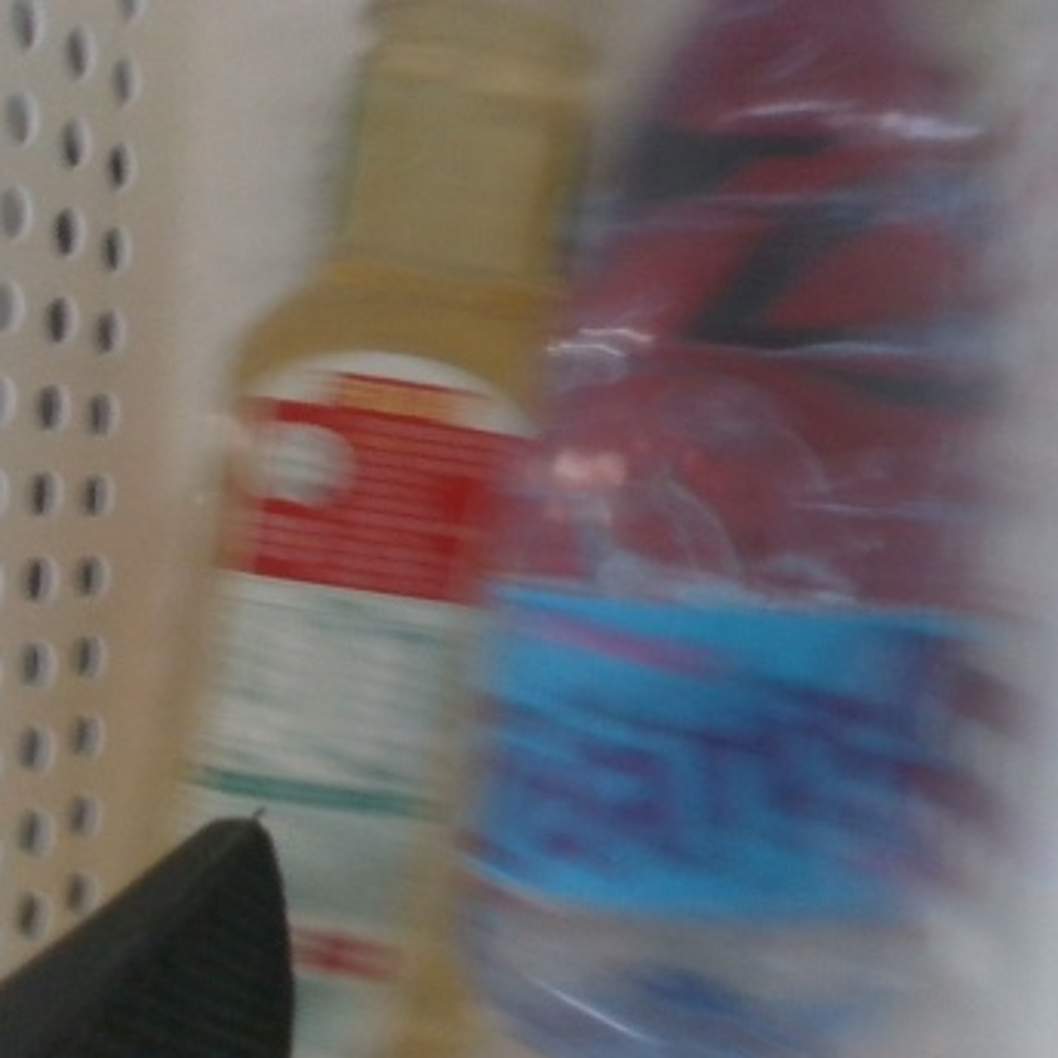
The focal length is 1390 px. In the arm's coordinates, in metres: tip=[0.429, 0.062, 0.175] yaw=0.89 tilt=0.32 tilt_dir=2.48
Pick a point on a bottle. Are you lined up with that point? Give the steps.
Bottle: pixel (389, 358)
Spot straight below the gripper: (695, 665)
Error right in the image ≈ -0.051 m
Error up in the image ≈ 0.061 m
Image right, in the arm's axes = (cos(yaw), sin(yaw)) = (cos(0.89), sin(0.89)) = (0.629, 0.777)
Image up, in the arm's axes = (-sin(yaw), cos(yaw)) = (-0.777, 0.629)
Move = error right * image right + error up * image up = -0.051 * (0.629, 0.777) + 0.061 * (-0.777, 0.629) = (-0.079, -0.001) m
Target = tip + move = (0.429, 0.062) + (-0.079, -0.001) = (0.350, 0.061) m
Distance to move = sqrt((-0.079)^2 + (-0.001)^2) = 0.079 m
Lined up (within 0.02 m)? 0.079 >= 0.02, so no
